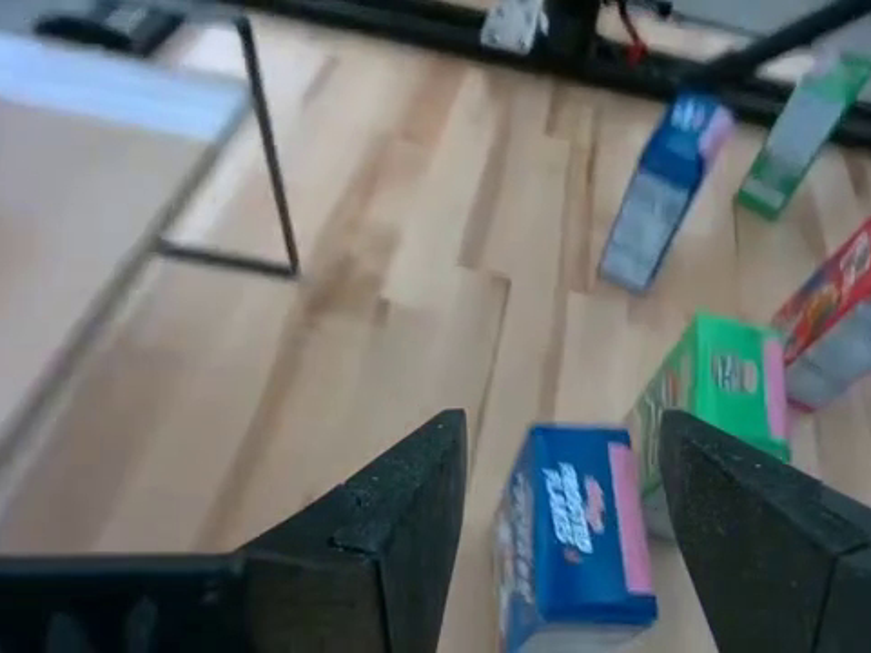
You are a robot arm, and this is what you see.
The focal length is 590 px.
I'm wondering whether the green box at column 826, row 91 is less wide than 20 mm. No
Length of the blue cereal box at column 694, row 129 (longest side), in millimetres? 141
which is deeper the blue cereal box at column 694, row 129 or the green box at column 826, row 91 green box
